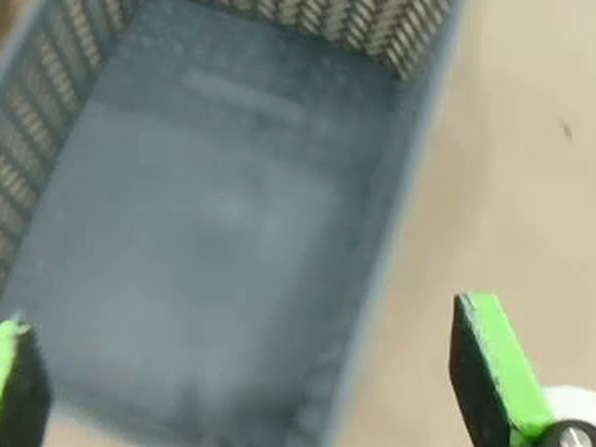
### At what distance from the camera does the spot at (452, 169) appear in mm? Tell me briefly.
About 488mm.

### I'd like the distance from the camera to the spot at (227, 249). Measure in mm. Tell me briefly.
About 460mm.

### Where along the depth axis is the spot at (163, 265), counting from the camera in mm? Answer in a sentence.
It's about 454mm away.

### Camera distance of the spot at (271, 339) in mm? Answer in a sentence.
Its depth is about 446mm.

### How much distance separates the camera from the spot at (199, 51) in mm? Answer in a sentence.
I'd estimate 495mm.

